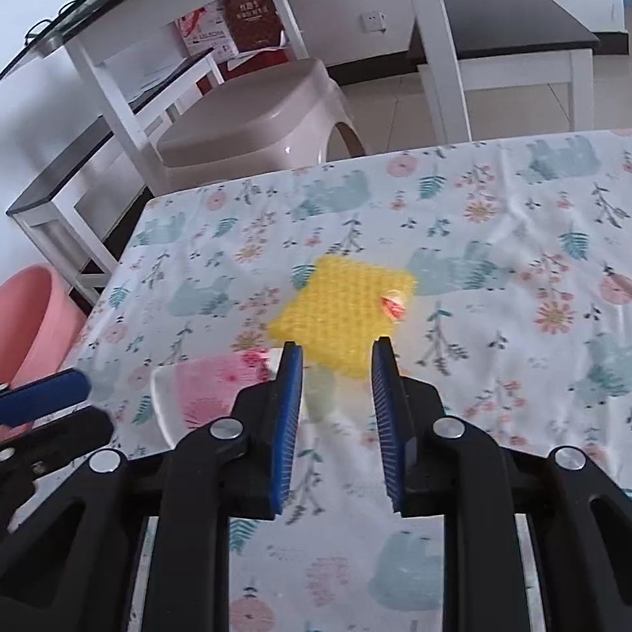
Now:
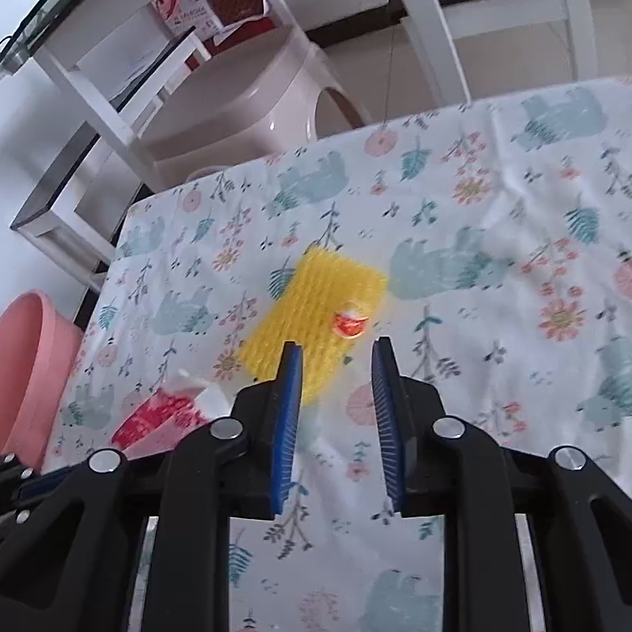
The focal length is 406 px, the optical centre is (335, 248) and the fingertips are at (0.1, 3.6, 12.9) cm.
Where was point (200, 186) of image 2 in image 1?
[226, 188]
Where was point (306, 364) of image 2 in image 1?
[326, 348]
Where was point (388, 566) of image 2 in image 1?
[399, 528]
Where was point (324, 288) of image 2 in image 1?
[344, 283]
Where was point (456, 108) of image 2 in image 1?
[471, 144]
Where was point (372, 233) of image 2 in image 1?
[391, 240]
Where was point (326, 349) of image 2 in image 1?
[348, 330]
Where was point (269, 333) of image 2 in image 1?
[290, 319]
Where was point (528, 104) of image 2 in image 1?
[533, 146]
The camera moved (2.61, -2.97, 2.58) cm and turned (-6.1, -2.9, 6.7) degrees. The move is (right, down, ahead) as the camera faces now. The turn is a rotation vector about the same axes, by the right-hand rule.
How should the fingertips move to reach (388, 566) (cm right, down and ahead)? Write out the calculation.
Match in image 1: (399, 528)
Lens distortion: too large to triangulate
Depth ≈ 12.7 cm
Right of the camera ≈ 2.2 cm
Down from the camera ≈ 13.0 cm
Offset = (right, down, depth) - fingertips = (2.2, 13.0, 12.7) - (0.1, 3.6, 12.9) = (2.1, 9.4, -0.2) cm
Would the fingertips close on that exact spot? no
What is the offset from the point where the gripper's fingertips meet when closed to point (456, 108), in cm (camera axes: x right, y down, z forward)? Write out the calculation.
Match in image 1: (471, 144)
Lens distortion: large, but it has little effect on this depth
With the camera's turn undone = (471, 144) rotated by (6.1, 2.9, -6.7) degrees = (483, 77)
Parallax in y = 77 - 108 = -31 px
Pixels from centre = 77 - 248 = -171 px
Depth = (focal length · move down - pixels from centre · move ahead) / parallax = (406 · (-2.97) - (-171) · 2.58) / (-31) = (-1205.82 - (-441.18)) / (-31) = -764.64 / (-31) = 24.7 cm
Right of the camera ≈ 8.0 cm
Down from the camera ≈ -9.3 cm
Offset = (right, down, depth) - fingertips = (8.0, -9.3, 24.7) - (0.1, 3.6, 12.9) = (7.9, -12.9, 11.8) cm
Would the fingertips close on that exact spot? no
